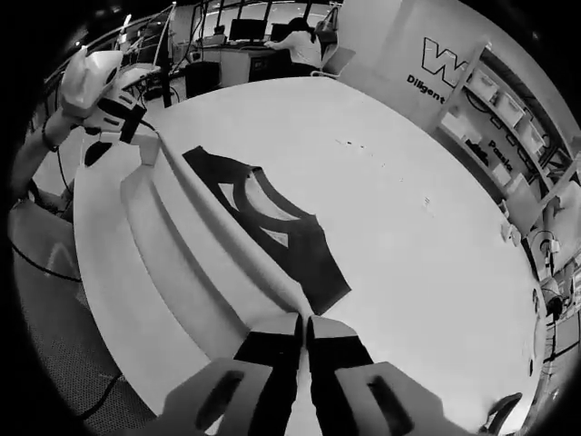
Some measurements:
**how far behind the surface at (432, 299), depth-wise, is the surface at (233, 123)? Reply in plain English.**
Approximately 12.8cm.

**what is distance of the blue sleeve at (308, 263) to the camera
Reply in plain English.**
About 22.8cm.

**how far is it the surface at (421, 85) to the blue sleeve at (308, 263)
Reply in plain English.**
About 261.9cm, straight-line.

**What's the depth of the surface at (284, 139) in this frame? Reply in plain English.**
Depth: 36.3cm.

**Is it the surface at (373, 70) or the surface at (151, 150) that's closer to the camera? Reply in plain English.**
The surface at (151, 150) is closer.

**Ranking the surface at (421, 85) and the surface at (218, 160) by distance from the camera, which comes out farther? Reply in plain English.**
My answer is the surface at (421, 85).

